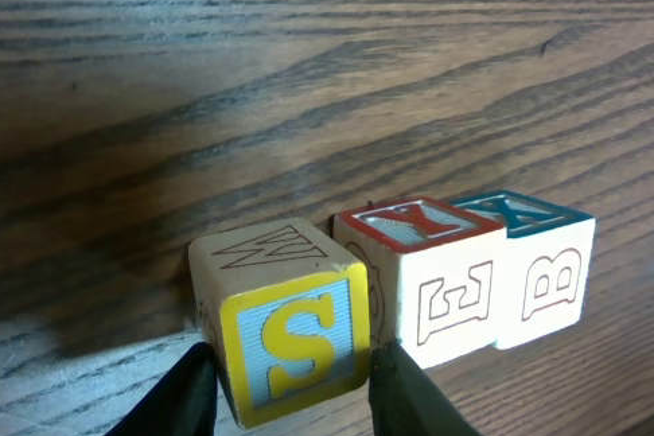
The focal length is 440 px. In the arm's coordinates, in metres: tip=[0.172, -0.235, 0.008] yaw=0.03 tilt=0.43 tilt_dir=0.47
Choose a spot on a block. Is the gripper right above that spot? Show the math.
Block: at (277, 279)
Spot straight below the gripper: (285, 367)
Offset right in the picture: about -0.004 m
Offset up in the picture: about 0.025 m
Picture right, in the arm's axes = (cos(yaw), sin(yaw)) = (cos(0.03), sin(0.03)) = (1.000, 0.030)
Picture up, in the arm's axes = (-sin(yaw), cos(yaw)) = (-0.030, 1.000)
Move = offset right * picture right + offset up * picture up = -0.004 * (1.000, 0.030) + 0.025 * (-0.030, 1.000) = (-0.005, 0.025) m
Target = tip + move = (0.172, -0.235) + (-0.005, 0.025) = (0.167, -0.210) m
Distance to move = sqrt((-0.005)^2 + 0.025^2) = 0.025 m
Lined up (within 0.02 m)? 0.025 >= 0.02, so no
